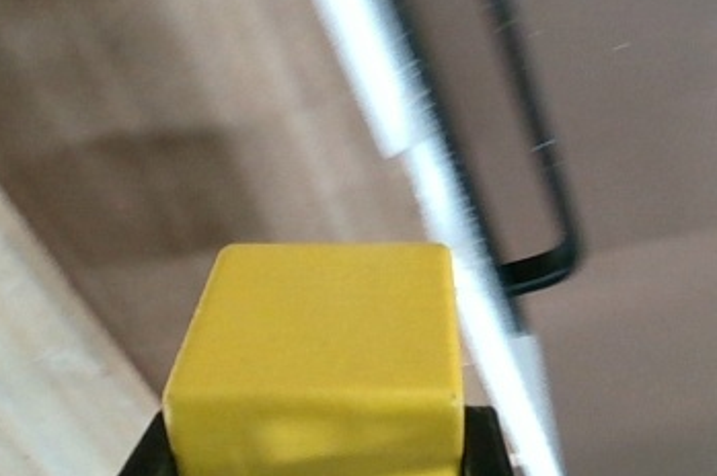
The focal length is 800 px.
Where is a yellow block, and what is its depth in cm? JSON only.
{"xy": [315, 388], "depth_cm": 13.8}
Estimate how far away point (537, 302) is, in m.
0.53
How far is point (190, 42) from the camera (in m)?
0.23
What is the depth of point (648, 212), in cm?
48.4
